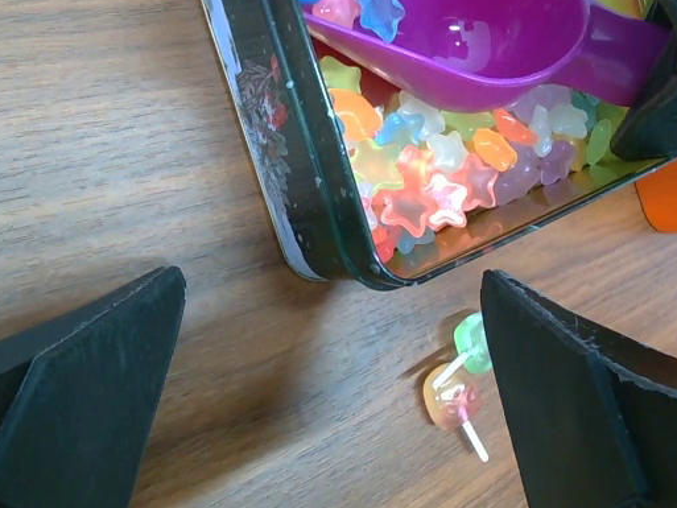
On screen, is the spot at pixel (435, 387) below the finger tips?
yep

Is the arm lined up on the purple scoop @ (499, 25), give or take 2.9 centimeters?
nope

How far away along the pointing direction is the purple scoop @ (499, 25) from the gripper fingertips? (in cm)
about 8.4 centimeters

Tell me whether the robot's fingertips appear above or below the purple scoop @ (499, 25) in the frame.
below

